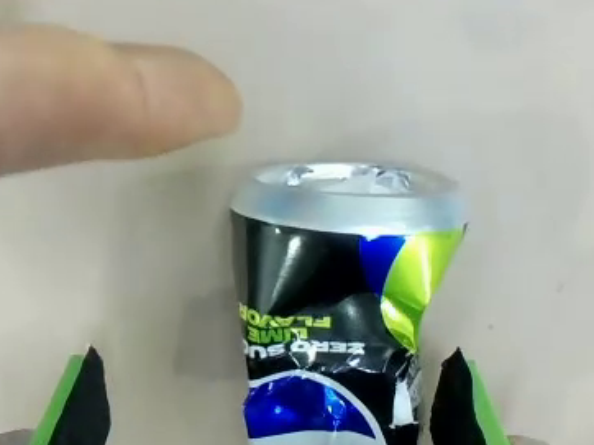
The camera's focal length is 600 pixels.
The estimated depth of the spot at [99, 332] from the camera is 156 mm.
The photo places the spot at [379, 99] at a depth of 145 mm.
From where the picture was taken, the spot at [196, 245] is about 152 mm away.
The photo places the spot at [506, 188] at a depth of 150 mm.
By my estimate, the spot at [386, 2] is 141 mm from the camera.
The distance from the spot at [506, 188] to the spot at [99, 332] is 116 mm.
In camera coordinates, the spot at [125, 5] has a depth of 140 mm.
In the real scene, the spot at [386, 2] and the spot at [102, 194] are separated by 87 mm, point to point.
